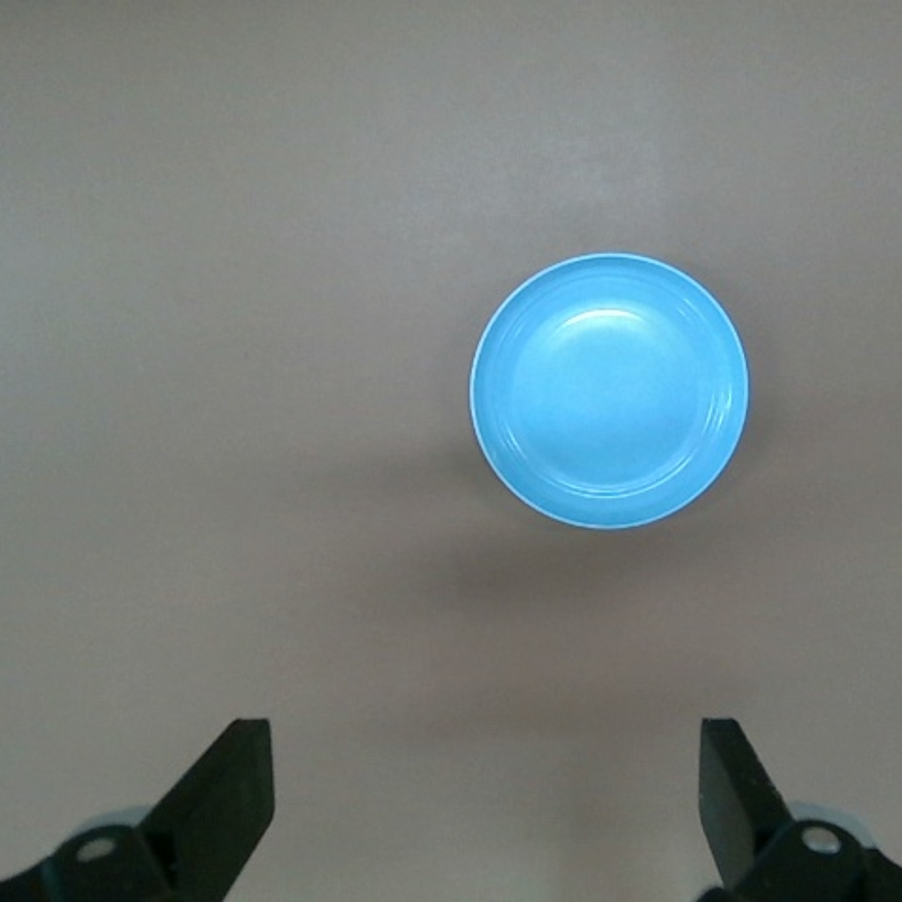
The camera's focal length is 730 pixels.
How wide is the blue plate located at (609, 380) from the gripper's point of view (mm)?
roughly 196 mm
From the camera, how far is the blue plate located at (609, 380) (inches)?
roughly 21.0 in
